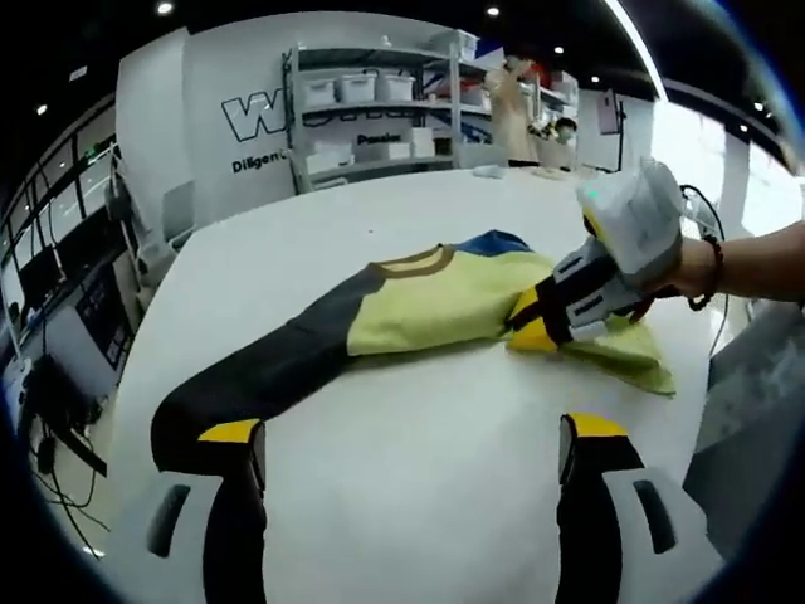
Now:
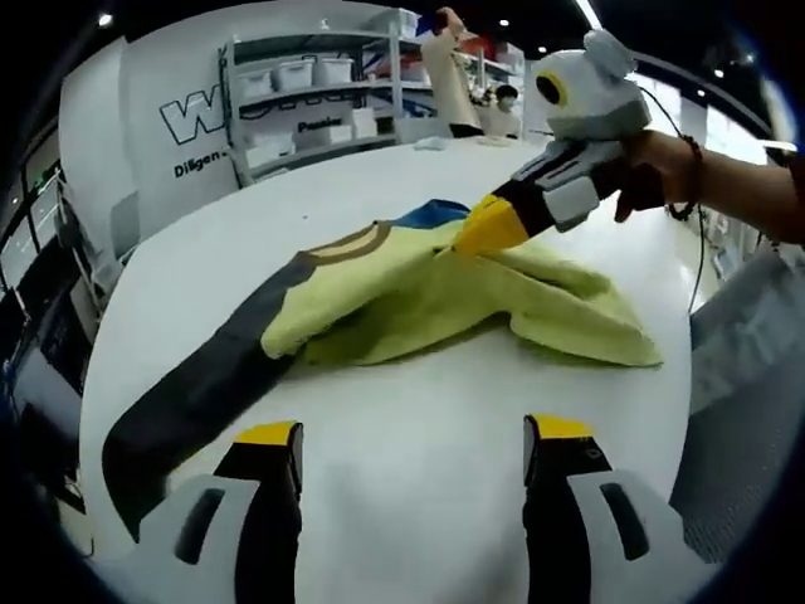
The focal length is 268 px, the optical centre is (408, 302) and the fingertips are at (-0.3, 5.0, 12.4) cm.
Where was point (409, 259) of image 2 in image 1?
[472, 283]
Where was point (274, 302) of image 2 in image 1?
[350, 306]
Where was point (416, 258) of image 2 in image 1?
[478, 283]
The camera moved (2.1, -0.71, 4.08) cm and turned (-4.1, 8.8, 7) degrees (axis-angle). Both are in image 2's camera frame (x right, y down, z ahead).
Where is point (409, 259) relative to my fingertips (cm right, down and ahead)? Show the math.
Same point in image 1: (472, 283)
Lens distortion: too large to triangulate
Estimated depth ≈ 18.1 cm
Right of the camera = (x − centre x) × depth ÷ focal length = (409 − 408) × 18.1 ÷ 268 = 0.1 cm
Down from the camera = (y − centre y) × depth ÷ focal length = (259 − 302) × 18.1 ÷ 268 = -2.9 cm
From the fingertips = (right, down, depth) − fingertips = (0.1, -2.9, 18.1) − (-0.3, 5.0, 12.4) = (0.4, -7.9, 5.7) cm
Between the fingers? no
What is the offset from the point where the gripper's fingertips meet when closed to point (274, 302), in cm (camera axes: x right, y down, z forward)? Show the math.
Same point in image 1: (350, 306)
Lens distortion: too large to triangulate
Estimated depth ≈ 24.8 cm
Right of the camera ≈ -13.6 cm
Down from the camera ≈ 0.0 cm
From the fingertips = (right, down, depth) − fingertips = (-13.6, 0.0, 24.8) − (-0.3, 5.0, 12.4) = (-13.3, -5.0, 12.4) cm
Between the fingers? no
